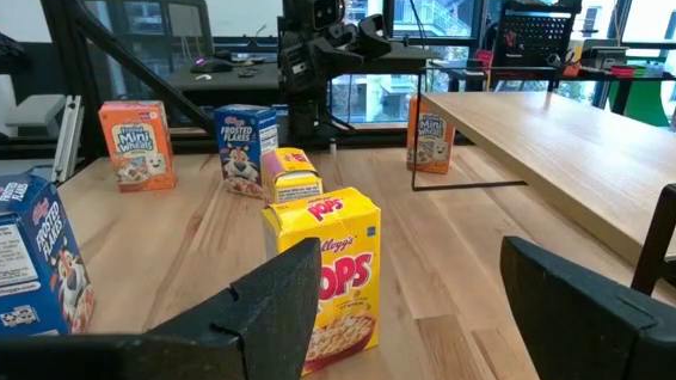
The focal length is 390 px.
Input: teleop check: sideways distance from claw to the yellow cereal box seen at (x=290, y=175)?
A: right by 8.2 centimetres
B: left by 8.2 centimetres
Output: B
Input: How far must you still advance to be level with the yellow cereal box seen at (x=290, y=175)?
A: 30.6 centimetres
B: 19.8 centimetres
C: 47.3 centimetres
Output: B
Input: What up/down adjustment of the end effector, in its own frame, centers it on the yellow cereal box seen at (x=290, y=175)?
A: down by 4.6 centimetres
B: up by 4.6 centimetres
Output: A
